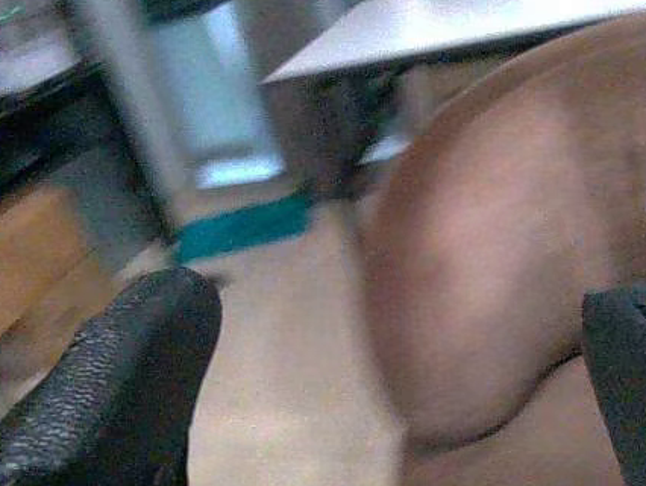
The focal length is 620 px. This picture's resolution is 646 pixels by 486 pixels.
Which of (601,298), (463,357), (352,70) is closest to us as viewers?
(601,298)

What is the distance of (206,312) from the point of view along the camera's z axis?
0.10 metres

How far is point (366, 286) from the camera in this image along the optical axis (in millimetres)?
658

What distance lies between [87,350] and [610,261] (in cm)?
75.6

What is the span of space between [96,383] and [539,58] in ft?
2.60

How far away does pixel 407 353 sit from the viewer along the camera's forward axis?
0.64 metres

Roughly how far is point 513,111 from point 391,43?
1.094ft

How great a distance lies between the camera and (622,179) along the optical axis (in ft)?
2.33

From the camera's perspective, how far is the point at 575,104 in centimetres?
72.2

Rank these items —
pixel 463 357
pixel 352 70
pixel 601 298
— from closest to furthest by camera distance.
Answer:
pixel 601 298, pixel 463 357, pixel 352 70

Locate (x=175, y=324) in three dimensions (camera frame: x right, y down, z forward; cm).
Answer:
(-1.9, 1.1, 8.1)

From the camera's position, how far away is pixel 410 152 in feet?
2.38

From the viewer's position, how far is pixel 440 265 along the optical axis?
25.49 inches

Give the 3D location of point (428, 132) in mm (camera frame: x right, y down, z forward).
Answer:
(126, -130, 734)

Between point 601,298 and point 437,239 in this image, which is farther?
point 437,239

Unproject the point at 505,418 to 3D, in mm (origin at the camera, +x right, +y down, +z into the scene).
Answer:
(213, 203, 706)

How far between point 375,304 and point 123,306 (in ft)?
1.88

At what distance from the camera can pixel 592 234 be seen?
72.4cm

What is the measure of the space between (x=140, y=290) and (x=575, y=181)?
0.71 metres

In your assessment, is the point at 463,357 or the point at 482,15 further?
the point at 482,15

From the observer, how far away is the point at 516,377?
2.326 feet

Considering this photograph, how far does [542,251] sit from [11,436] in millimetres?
707

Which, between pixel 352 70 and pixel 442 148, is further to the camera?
pixel 352 70
